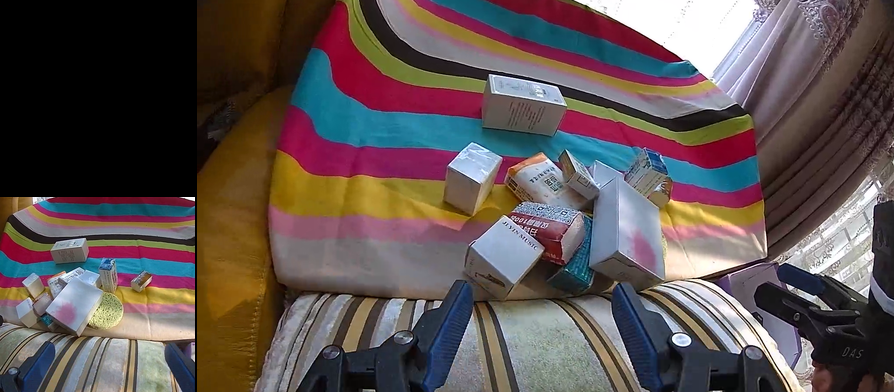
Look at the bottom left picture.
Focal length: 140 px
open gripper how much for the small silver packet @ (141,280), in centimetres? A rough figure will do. approximately 3 centimetres
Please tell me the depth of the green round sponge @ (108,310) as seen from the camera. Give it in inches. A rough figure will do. approximately 10 inches
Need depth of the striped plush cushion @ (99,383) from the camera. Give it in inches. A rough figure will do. approximately 5 inches
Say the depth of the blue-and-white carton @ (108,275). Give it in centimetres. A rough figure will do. approximately 25 centimetres
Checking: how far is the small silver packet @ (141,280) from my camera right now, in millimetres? approximately 282 millimetres
